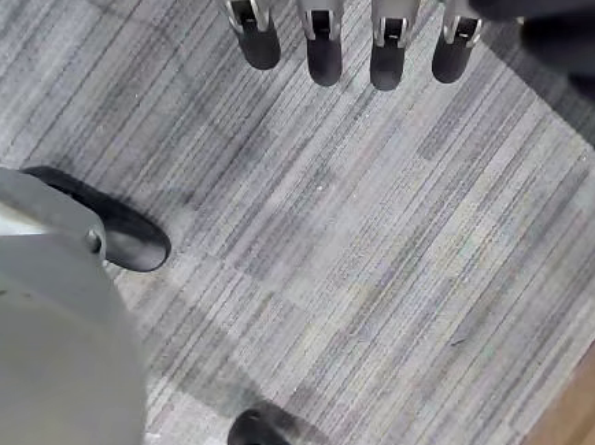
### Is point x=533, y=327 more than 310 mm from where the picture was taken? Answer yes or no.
Yes.

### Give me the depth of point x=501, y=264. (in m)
~0.637 m.

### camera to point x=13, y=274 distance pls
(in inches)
~9.9 in.

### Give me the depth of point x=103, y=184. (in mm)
~576 mm.

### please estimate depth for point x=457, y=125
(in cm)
~59.6 cm.

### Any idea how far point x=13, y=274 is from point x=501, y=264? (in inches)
~23.9 in.

